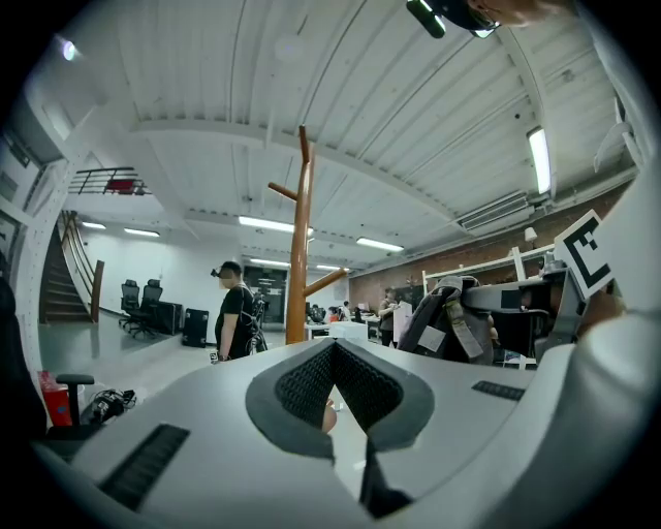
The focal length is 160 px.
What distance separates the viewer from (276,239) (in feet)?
12.703

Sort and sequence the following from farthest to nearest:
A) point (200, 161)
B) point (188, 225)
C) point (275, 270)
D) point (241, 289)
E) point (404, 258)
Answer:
1. point (275, 270)
2. point (404, 258)
3. point (188, 225)
4. point (200, 161)
5. point (241, 289)

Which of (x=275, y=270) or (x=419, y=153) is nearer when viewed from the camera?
(x=419, y=153)

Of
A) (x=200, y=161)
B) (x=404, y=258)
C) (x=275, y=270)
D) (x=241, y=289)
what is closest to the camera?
(x=241, y=289)

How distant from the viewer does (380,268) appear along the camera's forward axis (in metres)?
4.961

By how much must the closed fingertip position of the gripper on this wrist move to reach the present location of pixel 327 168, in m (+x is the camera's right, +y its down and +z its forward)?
(-0.068, -1.236, 1.672)

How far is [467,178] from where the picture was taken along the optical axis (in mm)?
1636

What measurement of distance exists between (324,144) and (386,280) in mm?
4268

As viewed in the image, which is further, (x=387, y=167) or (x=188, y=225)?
(x=188, y=225)

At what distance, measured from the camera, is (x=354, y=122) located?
3.877 ft

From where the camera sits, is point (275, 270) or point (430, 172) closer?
point (430, 172)

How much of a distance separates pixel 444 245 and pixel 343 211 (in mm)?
2873

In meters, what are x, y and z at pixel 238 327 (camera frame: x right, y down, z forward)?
(-0.746, 0.506, 1.072)

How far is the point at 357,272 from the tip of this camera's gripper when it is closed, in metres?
5.399

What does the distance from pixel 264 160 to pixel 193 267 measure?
3.371 m

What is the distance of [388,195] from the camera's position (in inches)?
87.94

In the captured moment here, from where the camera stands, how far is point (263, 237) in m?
3.730

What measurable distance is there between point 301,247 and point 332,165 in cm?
157.7

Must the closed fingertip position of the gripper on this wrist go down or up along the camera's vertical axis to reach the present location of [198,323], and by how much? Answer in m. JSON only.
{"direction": "down", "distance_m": 1.393}

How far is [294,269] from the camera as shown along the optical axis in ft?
0.929

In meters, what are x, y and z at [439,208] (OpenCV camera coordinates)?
(1.757, -0.906, 2.201)

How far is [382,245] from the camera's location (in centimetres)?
310.3

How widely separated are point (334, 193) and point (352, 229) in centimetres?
127.5

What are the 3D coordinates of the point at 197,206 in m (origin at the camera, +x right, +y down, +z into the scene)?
(-2.563, -1.085, 2.323)

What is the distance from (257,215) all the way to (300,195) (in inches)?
114.51

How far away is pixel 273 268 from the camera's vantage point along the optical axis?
16.796 feet

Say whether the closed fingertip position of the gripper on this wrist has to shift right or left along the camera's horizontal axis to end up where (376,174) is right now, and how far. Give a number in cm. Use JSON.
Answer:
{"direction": "right", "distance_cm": 50.8}
